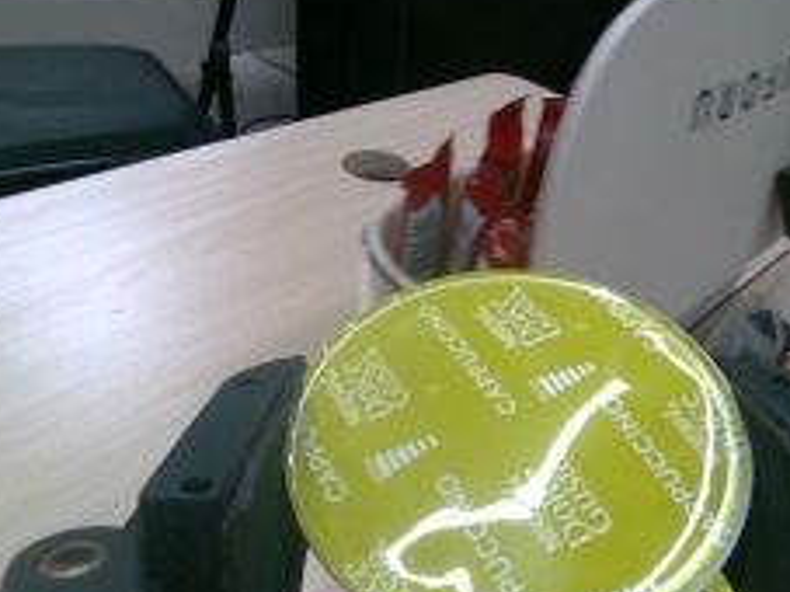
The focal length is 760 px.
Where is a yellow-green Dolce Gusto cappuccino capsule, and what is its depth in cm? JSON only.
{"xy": [520, 444], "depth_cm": 8.0}
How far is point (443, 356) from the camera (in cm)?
8.6
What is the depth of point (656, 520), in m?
0.07
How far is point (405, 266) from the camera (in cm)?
19.7
